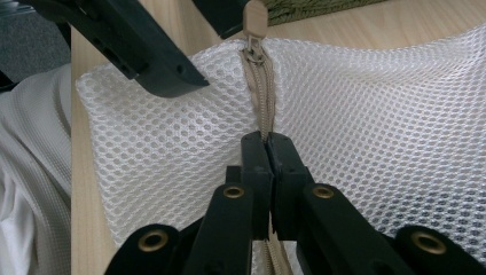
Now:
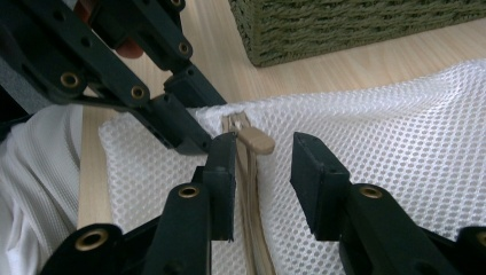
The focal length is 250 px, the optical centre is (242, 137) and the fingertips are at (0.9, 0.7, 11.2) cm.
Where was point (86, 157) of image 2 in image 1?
[77, 123]
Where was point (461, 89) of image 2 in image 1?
[482, 54]
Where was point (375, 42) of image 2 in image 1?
[391, 0]
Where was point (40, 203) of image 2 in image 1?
[33, 174]
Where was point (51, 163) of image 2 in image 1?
[41, 133]
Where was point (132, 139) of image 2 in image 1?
[119, 95]
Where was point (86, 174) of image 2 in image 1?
[78, 141]
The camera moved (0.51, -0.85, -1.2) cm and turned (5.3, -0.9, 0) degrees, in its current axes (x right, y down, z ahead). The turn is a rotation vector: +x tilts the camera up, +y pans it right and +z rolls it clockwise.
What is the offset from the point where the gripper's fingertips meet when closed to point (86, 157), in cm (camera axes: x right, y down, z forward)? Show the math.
In image 1: (77, 123)
Lens distortion: small
Without the rotation = (77, 123) rotated by (-5.3, 0.9, 0) degrees = (83, 146)
Parallax in y = 146 - 157 = -11 px
Pixels from centre = 146 - 137 = 9 px
Depth = (focal length · move down - pixels from centre · move ahead) / parallax = (250 · (-0.85) - 9 · (-1.2)) / (-11) = (-212.5 - (-10.8)) / (-11) = -201.7 / (-11) = 18.3 cm
Right of the camera = (x - centre x) · depth / focal length = (86 - 242) · 18.3 / 250 = -11.4 cm
Down from the camera = (y - centre y) · depth / focal length = (157 - 137) · 18.3 / 250 = 1.5 cm
From the fingertips = (right, down, depth) - fingertips = (-11.4, 1.5, 18.3) - (0.9, 0.7, 11.2) = (-12.3, 0.8, 7.1) cm
Between the fingers? no
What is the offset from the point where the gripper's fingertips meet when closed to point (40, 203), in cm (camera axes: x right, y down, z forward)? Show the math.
In image 1: (33, 174)
Lens distortion: small
Without the rotation = (33, 174) rotated by (-5.3, 0.9, 0) degrees = (36, 197)
Parallax in y = 197 - 203 = -6 px, too small to triangulate
Depth by eye ≈ 23.6 cm
Right of the camera ≈ -19.3 cm
Down from the camera ≈ 6.3 cm
From the fingertips = (right, down, depth) - fingertips = (-19.3, 6.3, 23.6) - (0.9, 0.7, 11.2) = (-20.2, 5.6, 12.4) cm
Between the fingers? no
